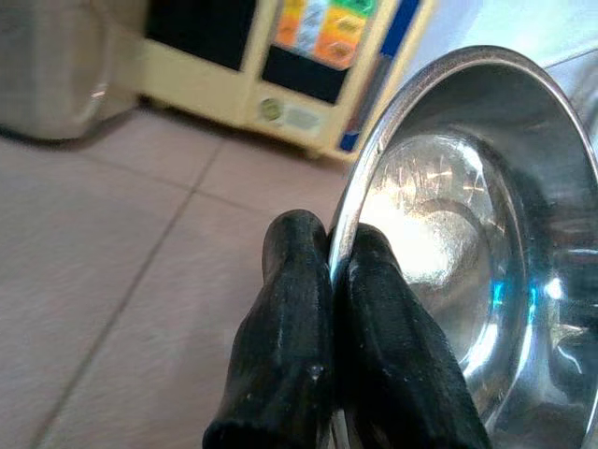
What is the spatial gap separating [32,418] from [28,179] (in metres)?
0.149

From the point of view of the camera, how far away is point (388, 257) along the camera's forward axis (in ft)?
0.249

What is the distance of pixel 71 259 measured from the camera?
184 mm

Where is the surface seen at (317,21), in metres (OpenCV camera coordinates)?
(0.013, -0.160, 0.294)

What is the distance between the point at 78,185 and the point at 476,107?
225 millimetres

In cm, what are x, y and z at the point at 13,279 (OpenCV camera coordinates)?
(-12.7, 2.4, 16.5)

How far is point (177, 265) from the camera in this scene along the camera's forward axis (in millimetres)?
207

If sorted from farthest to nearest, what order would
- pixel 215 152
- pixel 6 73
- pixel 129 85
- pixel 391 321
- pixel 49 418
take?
pixel 215 152 > pixel 129 85 > pixel 6 73 > pixel 49 418 > pixel 391 321

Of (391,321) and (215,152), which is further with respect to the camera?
(215,152)

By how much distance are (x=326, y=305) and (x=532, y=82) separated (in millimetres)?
117

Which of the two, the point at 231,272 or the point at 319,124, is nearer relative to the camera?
the point at 231,272

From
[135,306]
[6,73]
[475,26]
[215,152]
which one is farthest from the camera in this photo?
[475,26]

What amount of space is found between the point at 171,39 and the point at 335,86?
0.140m

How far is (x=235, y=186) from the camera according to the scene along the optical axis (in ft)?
0.978

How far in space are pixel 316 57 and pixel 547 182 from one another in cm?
20.8

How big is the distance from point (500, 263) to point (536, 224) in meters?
0.026

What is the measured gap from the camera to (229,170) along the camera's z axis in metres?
0.314

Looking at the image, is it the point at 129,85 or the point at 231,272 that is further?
the point at 129,85

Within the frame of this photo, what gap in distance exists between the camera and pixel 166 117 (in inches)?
13.77

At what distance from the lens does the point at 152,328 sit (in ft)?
0.556

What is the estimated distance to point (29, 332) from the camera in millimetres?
148

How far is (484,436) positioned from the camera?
0.173 feet

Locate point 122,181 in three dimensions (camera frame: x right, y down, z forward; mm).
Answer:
(-120, -28, 251)
